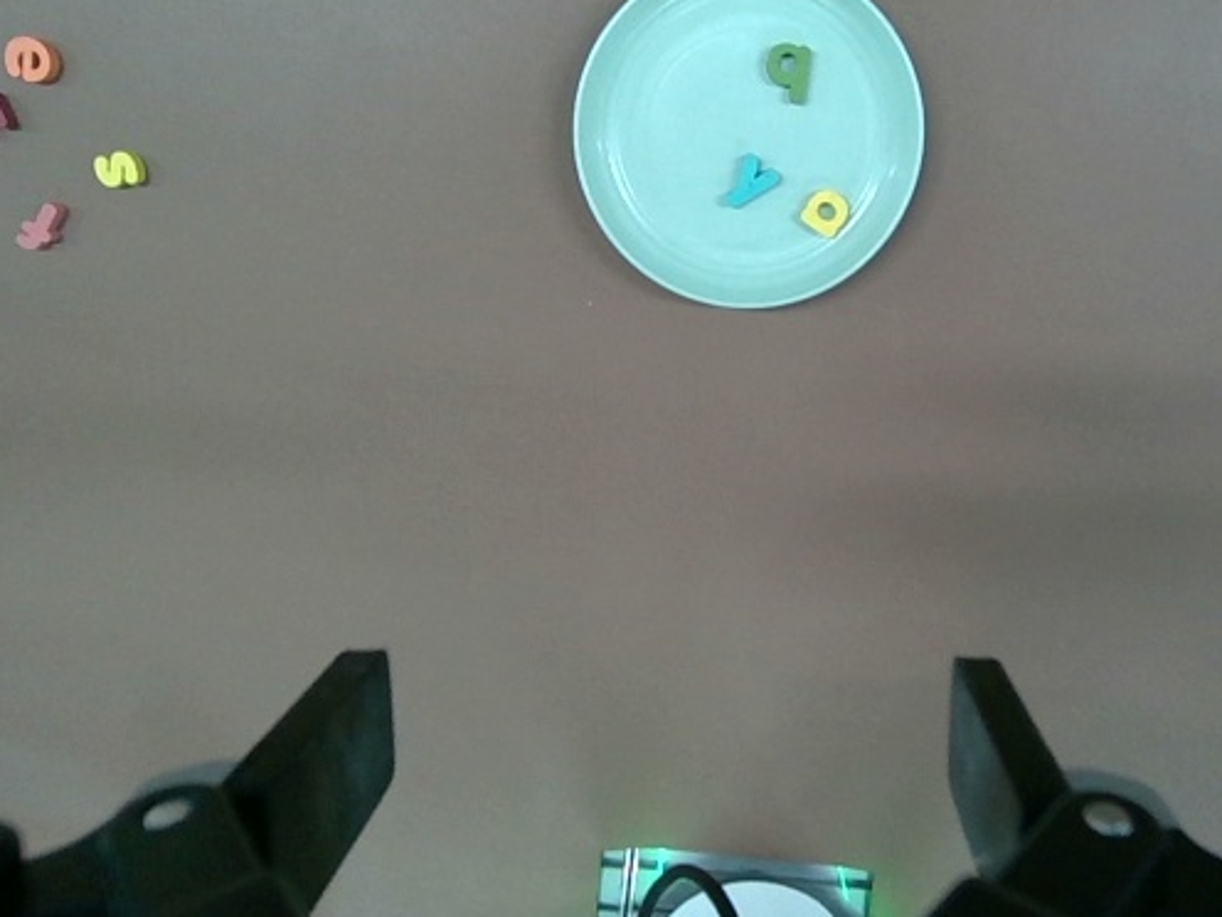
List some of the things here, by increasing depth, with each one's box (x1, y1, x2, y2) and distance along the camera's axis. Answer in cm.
1. green letter: [766, 44, 813, 104], 55.0 cm
2. yellow letter: [94, 150, 148, 190], 56.0 cm
3. yellow letter: [801, 190, 850, 239], 57.0 cm

